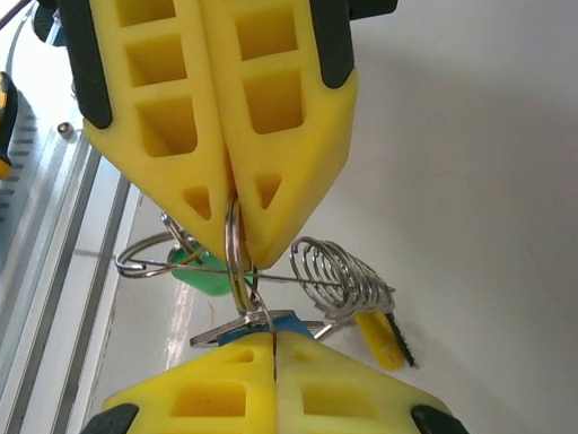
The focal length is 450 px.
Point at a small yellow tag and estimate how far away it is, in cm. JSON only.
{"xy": [378, 336], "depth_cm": 24.4}
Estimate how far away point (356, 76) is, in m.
0.078
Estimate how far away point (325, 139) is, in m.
0.080
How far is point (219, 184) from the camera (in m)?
0.081
